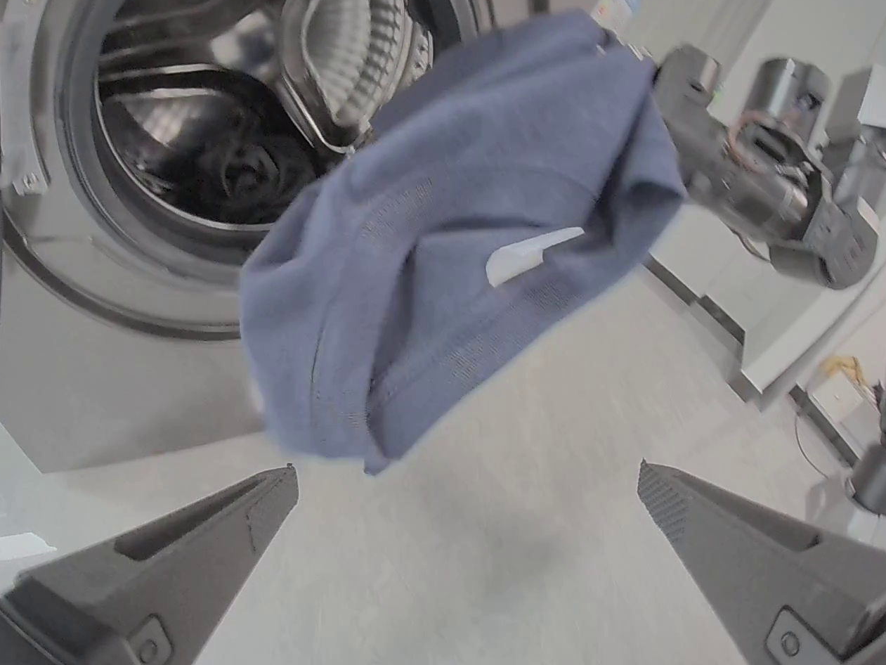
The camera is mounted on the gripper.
Operator: How wide is the navy garment where the fingers would close on it, in mm?
Robot: 100
Operator: What's the camera's distance to the navy garment, in mm?
Robot: 148
